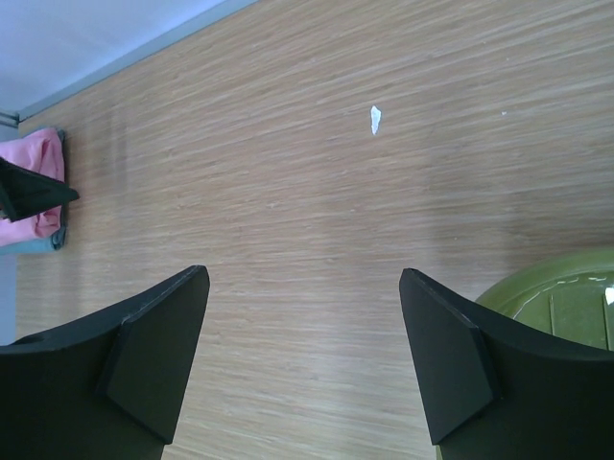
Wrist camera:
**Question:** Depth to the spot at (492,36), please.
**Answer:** roughly 326 mm

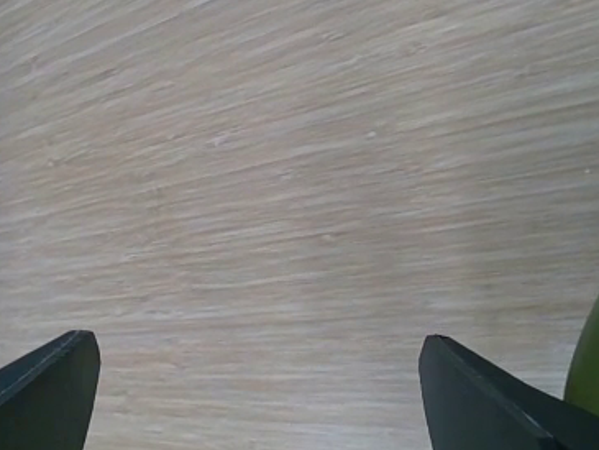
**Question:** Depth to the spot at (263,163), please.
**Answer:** roughly 371 mm

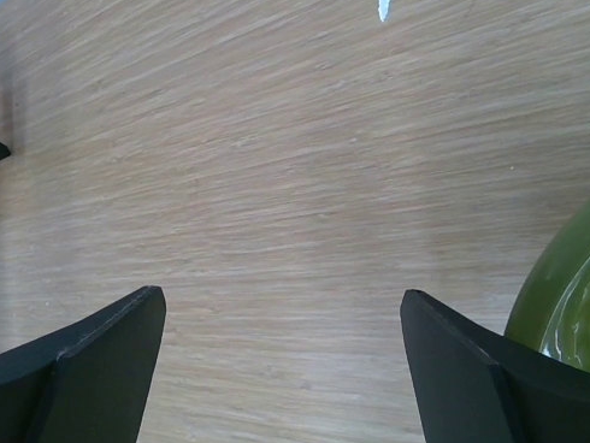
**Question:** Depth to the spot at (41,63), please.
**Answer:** roughly 551 mm

